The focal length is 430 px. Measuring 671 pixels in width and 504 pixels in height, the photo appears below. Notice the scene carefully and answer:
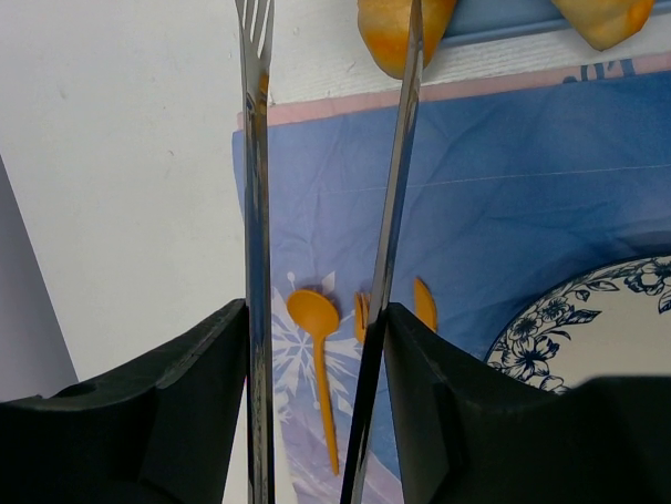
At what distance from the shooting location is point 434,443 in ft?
0.25

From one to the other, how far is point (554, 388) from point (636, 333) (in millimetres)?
59

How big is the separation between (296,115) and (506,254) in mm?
163

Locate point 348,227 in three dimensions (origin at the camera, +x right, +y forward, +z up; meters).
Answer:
(0.009, 0.300, 0.017)

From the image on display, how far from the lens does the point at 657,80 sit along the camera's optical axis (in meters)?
0.22

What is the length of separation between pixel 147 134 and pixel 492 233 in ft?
0.87

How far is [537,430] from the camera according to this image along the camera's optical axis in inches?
1.76

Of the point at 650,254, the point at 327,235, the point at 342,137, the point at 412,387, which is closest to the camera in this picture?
the point at 412,387

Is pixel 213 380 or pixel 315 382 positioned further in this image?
pixel 315 382

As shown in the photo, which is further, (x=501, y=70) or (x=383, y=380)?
(x=383, y=380)

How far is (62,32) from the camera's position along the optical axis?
337 mm

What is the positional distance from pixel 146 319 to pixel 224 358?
0.32m

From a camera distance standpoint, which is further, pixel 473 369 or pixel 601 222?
pixel 601 222

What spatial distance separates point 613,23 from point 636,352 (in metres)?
0.18

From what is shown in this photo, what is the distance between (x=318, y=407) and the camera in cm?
35.5

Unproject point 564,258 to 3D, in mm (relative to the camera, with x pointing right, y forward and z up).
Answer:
(137, 257, -4)

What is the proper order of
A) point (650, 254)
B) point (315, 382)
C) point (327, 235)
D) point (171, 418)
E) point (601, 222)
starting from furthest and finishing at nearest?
point (315, 382) > point (327, 235) > point (601, 222) > point (650, 254) > point (171, 418)

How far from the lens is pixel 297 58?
0.918ft

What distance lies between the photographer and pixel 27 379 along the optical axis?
1.486ft

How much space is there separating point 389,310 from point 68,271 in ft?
1.29

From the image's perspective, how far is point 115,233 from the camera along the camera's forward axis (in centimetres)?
37.9

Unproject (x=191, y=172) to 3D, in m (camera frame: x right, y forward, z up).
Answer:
(-0.111, 0.333, 0.061)

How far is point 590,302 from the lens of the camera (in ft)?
0.83
